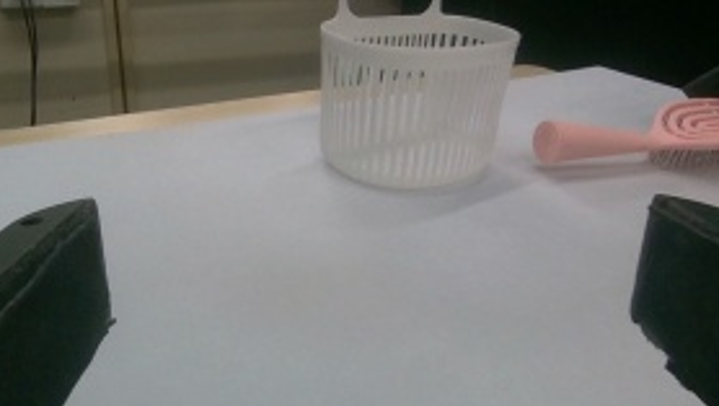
pixel [606, 396] depth estimate - 0.229 meters
excess range of pixel [681, 19] relative to pixel [601, 254] - 0.732 meters
farther target (pixel [148, 16], pixel [231, 203]) - pixel [148, 16]
pixel [324, 171] z-depth - 0.381 meters
distance from camera to pixel [464, 298] - 0.274 meters
straight-line distance pixel [324, 171] to pixel [231, 203] - 0.075 meters
d(pixel [464, 298], pixel [681, 19]) - 1.018 meters
